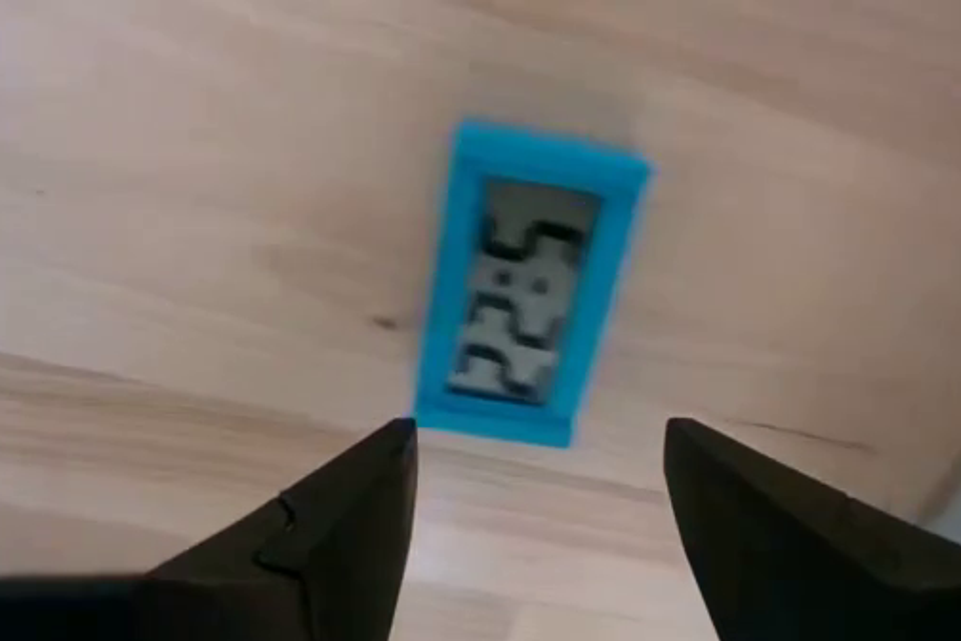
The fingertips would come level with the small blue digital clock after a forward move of 2 cm.
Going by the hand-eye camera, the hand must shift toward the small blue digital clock up.
